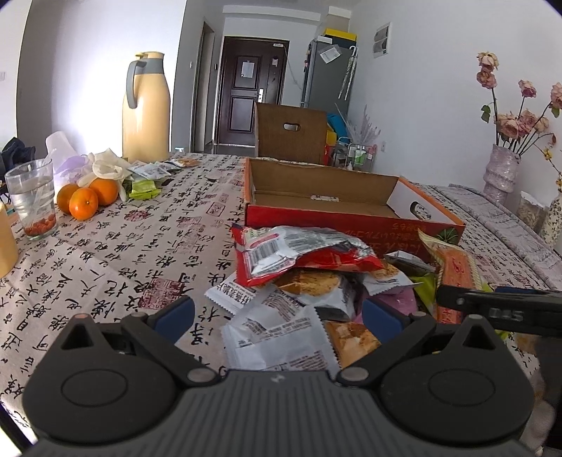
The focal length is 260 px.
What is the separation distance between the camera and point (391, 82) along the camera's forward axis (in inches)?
70.41

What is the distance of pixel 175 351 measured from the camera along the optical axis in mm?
68

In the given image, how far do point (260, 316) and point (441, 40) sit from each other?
182.3 cm

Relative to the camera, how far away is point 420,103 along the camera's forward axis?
1.409m

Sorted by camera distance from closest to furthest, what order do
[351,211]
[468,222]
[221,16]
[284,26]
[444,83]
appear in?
[351,211] < [468,222] < [444,83] < [221,16] < [284,26]

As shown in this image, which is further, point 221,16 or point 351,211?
point 221,16

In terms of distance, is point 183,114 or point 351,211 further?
point 183,114

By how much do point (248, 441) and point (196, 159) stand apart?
30.18 inches

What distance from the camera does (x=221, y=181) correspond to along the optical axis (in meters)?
0.558

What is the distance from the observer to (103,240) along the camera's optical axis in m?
0.302

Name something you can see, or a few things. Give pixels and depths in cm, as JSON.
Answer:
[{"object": "white crumpled bag", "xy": [105, 165], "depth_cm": 39.2}, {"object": "grey fridge", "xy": [328, 77], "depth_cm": 274.7}, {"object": "open red cardboard box", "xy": [351, 218], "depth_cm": 29.7}, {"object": "bench", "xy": [105, 267], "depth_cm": 25.3}, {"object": "dark door", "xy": [251, 95], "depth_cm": 438.0}, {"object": "tall yellow thermos jug", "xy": [146, 109], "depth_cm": 55.9}]

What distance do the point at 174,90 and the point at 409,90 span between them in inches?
90.17

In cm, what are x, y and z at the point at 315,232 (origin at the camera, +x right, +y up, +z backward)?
(3.3, 0.2, -24.1)

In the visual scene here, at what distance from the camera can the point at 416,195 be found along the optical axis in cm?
46.4

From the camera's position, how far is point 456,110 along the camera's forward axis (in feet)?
3.450

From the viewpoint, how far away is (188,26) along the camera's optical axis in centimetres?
217.0

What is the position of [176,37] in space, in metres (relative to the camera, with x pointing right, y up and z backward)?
(-1.082, 2.077, -2.031)

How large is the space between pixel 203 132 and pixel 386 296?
4.246m
